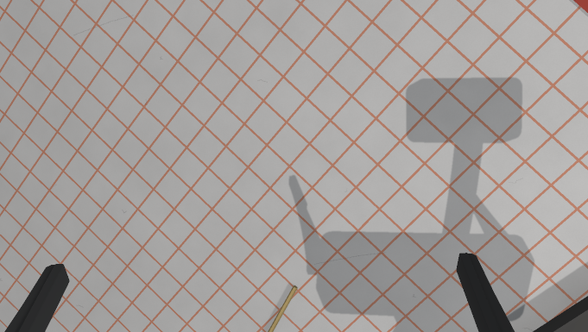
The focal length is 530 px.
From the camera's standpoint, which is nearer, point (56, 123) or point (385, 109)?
point (385, 109)

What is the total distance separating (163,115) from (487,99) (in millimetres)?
237

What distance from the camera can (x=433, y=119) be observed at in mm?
358

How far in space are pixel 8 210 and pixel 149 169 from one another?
0.146 m

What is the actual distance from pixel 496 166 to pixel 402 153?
0.063 metres

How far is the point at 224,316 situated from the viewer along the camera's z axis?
1.406 feet

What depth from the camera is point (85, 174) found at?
0.441 m

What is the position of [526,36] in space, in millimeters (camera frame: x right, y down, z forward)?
(148, -82, 333)

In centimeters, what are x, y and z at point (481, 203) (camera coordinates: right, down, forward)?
(12.8, 2.5, 35.8)

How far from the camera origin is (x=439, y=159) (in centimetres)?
36.1

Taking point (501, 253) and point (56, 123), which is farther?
point (56, 123)

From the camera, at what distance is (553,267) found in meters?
0.352

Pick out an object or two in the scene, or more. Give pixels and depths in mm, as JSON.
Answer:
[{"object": "hex key", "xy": [276, 322], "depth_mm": 413}]

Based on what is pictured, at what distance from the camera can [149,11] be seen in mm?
401

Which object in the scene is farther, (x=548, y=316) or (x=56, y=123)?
(x=56, y=123)

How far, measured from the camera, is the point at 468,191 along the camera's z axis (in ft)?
1.179

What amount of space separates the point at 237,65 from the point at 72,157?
163 mm

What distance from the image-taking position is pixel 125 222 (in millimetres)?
439
